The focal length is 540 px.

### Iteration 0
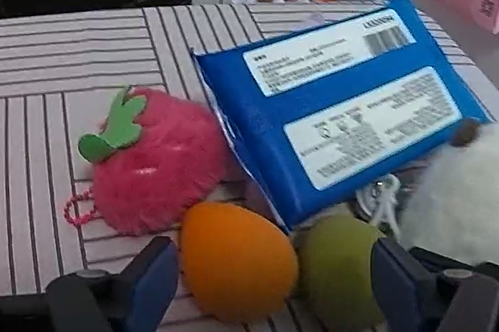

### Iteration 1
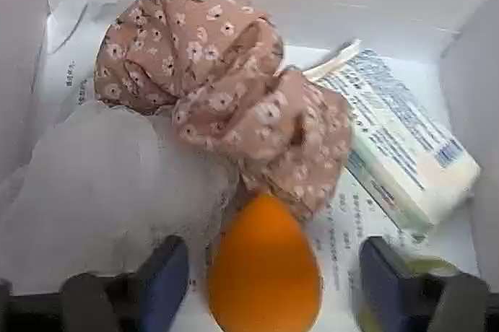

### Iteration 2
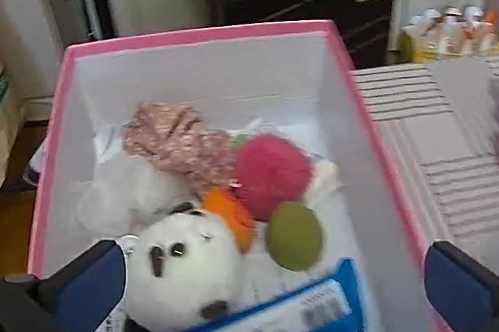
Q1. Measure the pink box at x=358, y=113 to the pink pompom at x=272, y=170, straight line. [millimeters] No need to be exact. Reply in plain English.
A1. Estimated: 71 mm.

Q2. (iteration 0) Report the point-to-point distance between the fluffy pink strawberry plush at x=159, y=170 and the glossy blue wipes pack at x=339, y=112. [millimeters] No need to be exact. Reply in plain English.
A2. About 80 mm, straight-line.

